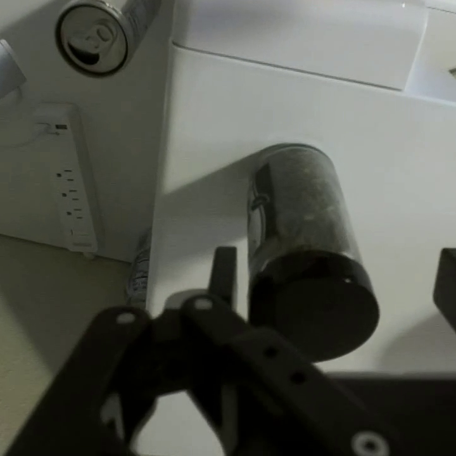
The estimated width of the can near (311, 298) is four centimetres.
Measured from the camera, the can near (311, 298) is fifteen centimetres away.
